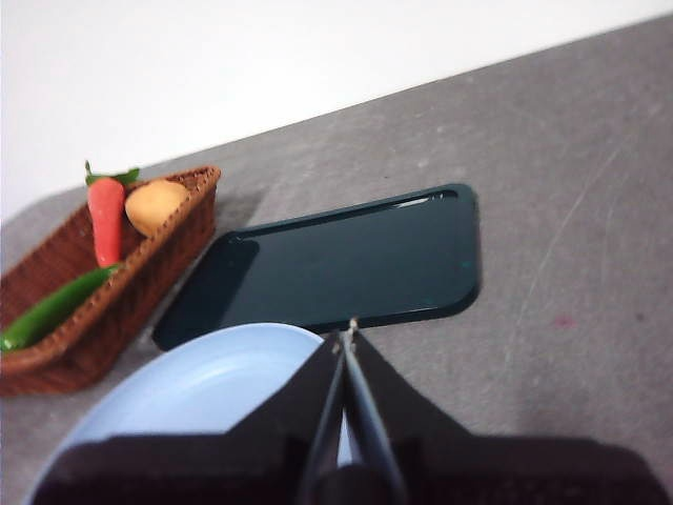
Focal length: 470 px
Query: Q: how far are the fingertips from the pepper @ (43, 318)? Report lengths in centimeters. A rough figure will do. Number only.
Result: 40
